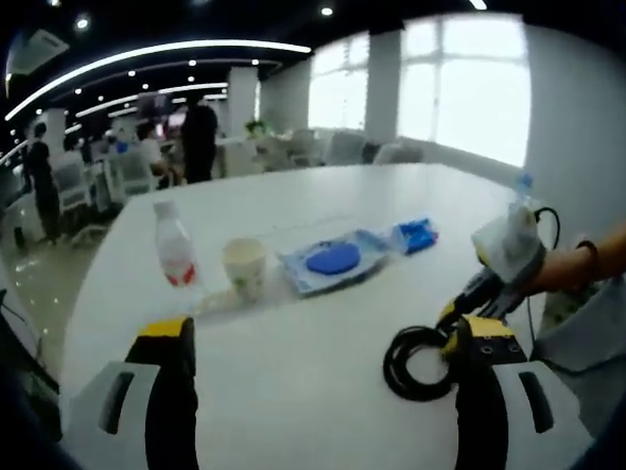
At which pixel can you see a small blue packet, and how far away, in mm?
[415, 236], 496 mm

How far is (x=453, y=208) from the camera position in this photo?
0.74m

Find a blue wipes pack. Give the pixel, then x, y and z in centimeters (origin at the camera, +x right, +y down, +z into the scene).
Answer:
[336, 260], at (4.4, 4.7, 41.2)

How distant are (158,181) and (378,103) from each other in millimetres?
2955

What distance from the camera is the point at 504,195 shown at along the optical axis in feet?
3.42

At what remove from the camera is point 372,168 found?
1312 mm

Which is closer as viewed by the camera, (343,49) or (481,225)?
(481,225)

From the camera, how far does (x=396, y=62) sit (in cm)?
220.0

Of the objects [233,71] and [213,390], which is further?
[233,71]

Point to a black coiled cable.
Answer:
(416,363)

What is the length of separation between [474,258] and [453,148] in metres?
2.20

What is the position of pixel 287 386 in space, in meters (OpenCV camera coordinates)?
(-0.031, 0.170, 0.211)

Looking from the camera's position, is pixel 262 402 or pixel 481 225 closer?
pixel 262 402

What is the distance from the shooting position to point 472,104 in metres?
1.62

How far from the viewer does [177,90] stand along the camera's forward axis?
4347 millimetres

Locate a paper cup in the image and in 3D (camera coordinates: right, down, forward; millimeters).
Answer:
(245, 266), at (-90, 43, 290)

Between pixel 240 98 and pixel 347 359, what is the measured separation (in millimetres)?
5819

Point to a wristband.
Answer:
[589, 246]

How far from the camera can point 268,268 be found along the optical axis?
0.41 metres

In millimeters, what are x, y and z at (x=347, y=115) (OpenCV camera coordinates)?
(554, -1976, 3322)

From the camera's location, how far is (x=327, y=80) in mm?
3494

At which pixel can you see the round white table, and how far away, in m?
(294, 400), 0.195 m

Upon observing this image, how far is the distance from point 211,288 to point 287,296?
0.13 meters
